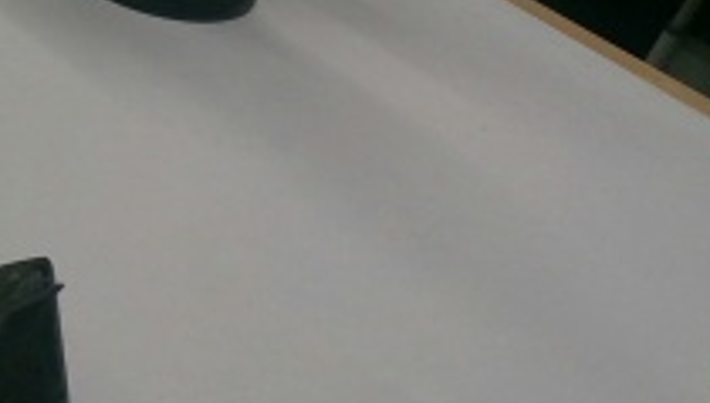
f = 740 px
- From this vantage point, how far off is the spot at <559, 347> in cm?
- About 21.5 cm
- How far from the camera would you say the spot at <701, 32> is in cm?
- About 159.3 cm
- Say the depth of the spot at <86, 391>. Give it in cm.
- About 15.4 cm
- Of the two, the spot at <512, 204> and the spot at <160, 333>, which is closest to the camera?
- The spot at <160, 333>
- Where along the depth axis is the spot at <694, 5>, counting from the camera in cm?
- About 152.9 cm
